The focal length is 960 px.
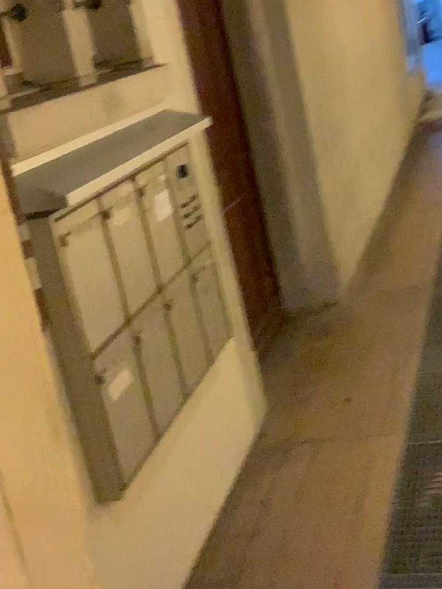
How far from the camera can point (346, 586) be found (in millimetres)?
3038

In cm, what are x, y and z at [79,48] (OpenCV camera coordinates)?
(-46, -80, 311)

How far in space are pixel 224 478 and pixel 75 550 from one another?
1.54 metres

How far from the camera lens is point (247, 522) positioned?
3.51m

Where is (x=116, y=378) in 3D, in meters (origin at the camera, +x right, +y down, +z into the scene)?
(-0.30, 0.24, 2.80)

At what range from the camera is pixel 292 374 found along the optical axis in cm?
472

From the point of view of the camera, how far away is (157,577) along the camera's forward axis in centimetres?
294

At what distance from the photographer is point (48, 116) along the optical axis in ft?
8.94

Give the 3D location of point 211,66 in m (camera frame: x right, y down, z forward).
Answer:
(-0.05, -1.17, 4.90)

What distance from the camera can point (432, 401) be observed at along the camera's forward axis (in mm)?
4219

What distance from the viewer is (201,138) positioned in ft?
11.8

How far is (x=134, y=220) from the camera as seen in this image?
116 inches

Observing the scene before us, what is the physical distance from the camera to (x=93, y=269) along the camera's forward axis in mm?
2704
